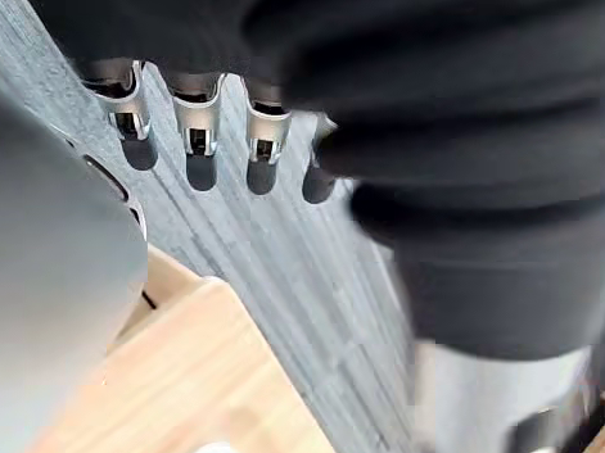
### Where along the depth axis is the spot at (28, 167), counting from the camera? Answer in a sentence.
The spot at (28, 167) sits 13.1 centimetres from the camera.

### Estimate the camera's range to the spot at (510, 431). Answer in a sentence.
The distance from the camera to the spot at (510, 431) is 11.1 centimetres.

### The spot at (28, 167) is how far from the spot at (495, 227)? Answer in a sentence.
From the spot at (495, 227) to the spot at (28, 167) it is 14.3 centimetres.

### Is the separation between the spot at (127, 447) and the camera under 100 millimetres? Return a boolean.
false

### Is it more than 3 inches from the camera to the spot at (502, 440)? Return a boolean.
true

